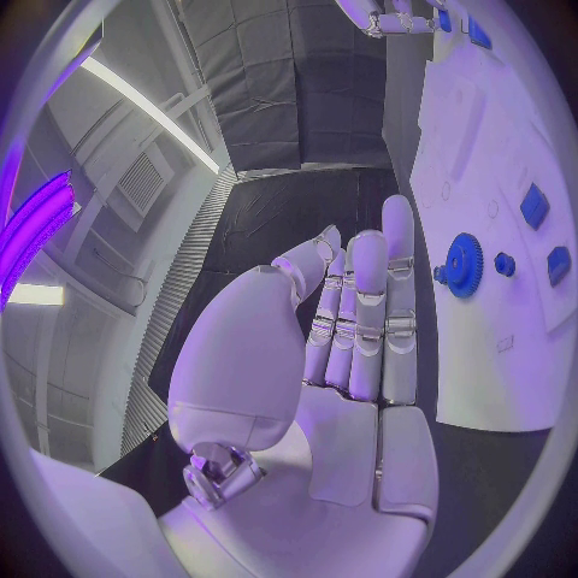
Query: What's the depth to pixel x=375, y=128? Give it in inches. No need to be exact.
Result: 31 inches
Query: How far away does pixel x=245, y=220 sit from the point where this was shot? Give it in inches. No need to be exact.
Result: 50 inches
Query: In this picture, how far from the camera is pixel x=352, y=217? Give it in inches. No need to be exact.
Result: 36 inches
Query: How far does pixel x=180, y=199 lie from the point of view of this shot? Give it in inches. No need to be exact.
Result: 74 inches
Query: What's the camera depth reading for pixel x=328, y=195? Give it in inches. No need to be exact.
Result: 40 inches
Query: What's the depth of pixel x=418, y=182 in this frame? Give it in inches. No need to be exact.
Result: 9 inches
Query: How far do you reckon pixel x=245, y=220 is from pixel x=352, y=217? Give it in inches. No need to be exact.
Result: 33 inches
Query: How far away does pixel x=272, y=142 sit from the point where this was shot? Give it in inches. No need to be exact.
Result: 42 inches
